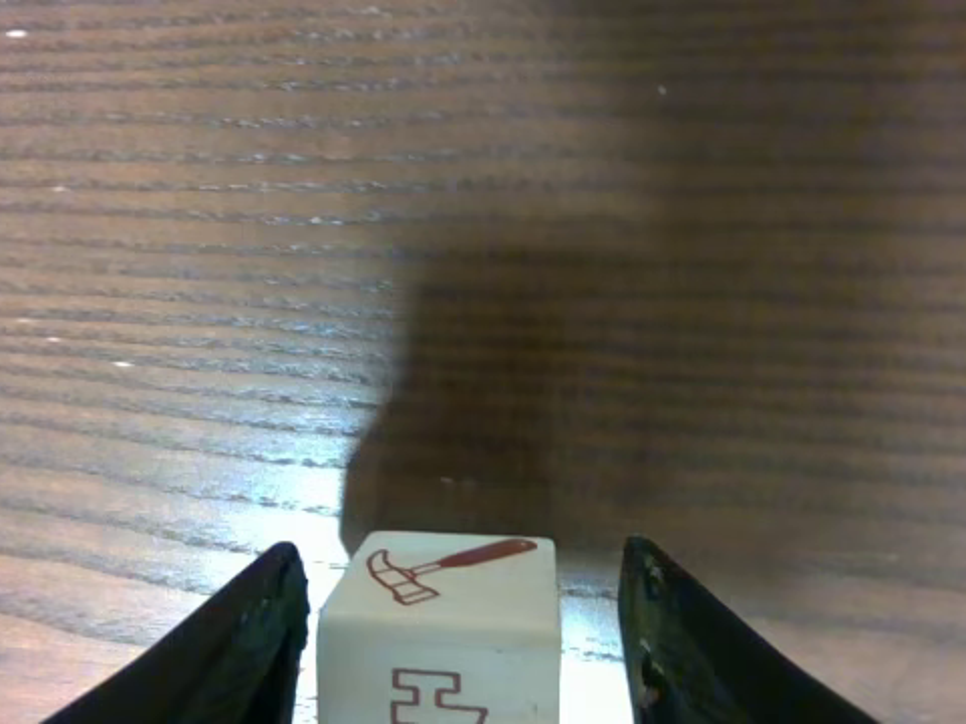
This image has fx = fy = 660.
How close are the fingertips to the cube at 445,680, distance-wise? (in mm)
19 millimetres
